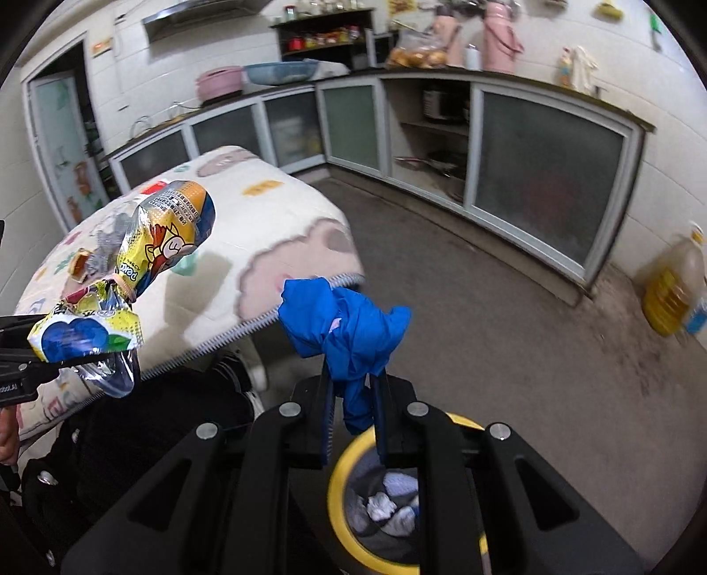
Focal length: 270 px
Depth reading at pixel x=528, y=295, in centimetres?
About 87.7 cm
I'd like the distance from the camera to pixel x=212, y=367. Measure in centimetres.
About 61.1 cm
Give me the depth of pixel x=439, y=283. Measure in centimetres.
About 98.0 cm
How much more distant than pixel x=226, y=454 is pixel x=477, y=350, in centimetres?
About 69.1 cm
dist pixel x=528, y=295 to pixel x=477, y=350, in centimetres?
About 34.9 cm
